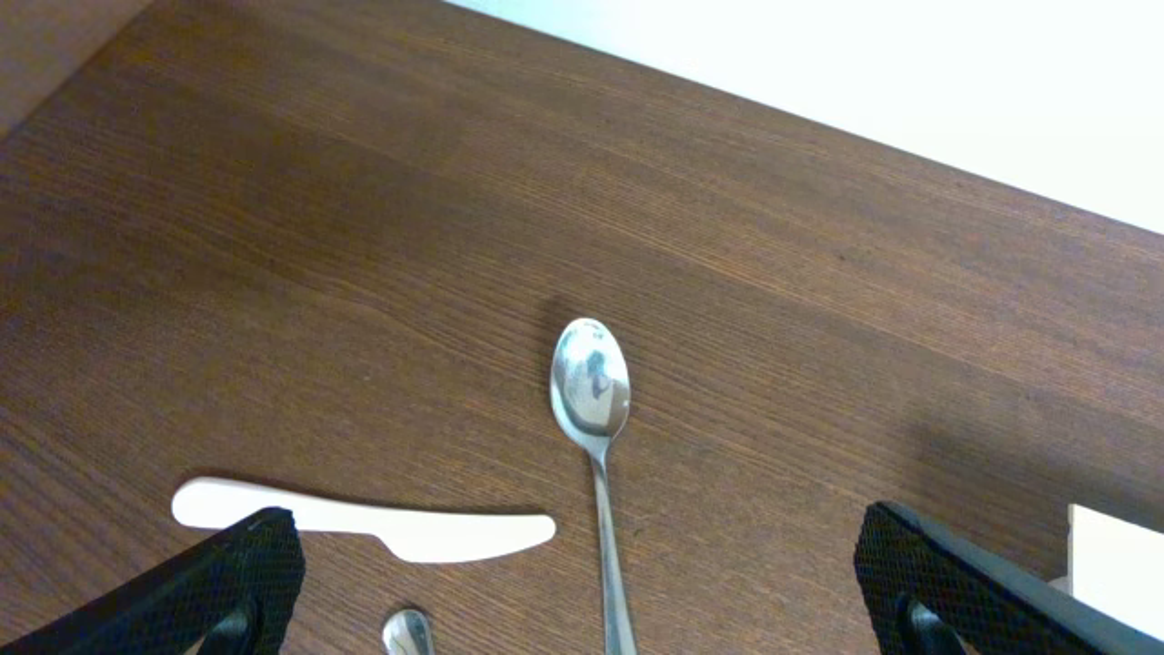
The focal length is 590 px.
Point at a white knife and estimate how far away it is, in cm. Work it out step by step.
Location: (430, 537)
Edges: (173, 503), (537, 545)
Size in the image = sqrt((537 - 173)^2 + (545 - 503)^2) = 366 px
Physical size ≈ 17.1 cm
Depth = focal length * physical size / size in the image = 590 * 17.1 / 366 = 27.6 cm
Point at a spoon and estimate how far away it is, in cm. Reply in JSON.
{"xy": [588, 373], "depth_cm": 29.6}
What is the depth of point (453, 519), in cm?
28.0
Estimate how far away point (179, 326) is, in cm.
31.7
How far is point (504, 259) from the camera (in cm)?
34.7
